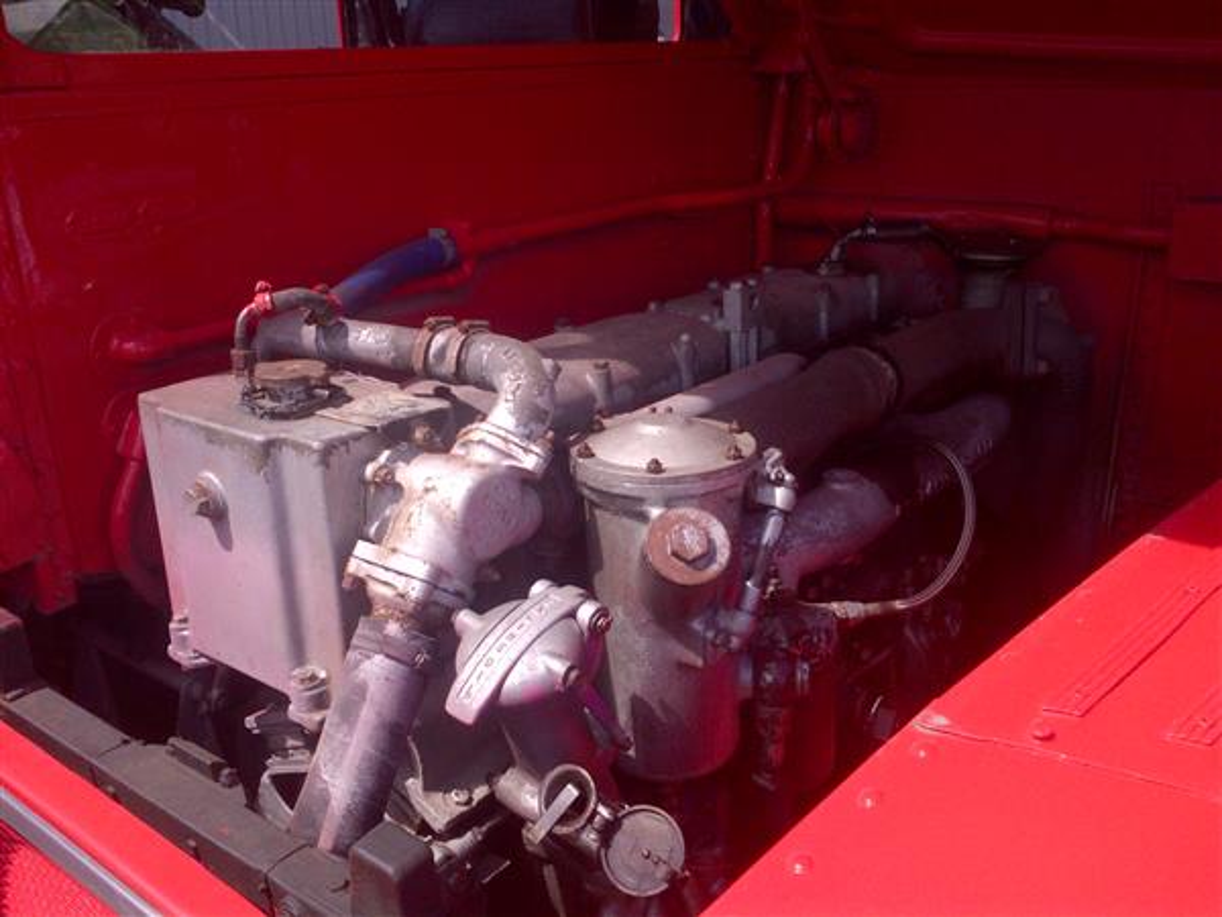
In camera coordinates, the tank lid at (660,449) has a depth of 145.0 centimetres.
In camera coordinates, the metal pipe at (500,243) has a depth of 187.6 centimetres.
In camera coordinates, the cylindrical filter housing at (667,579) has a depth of 137.3 centimetres.
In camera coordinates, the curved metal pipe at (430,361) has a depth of 150.6 centimetres.
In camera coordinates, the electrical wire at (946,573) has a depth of 170.4 centimetres.
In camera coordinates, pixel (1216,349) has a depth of 202.6 centimetres.
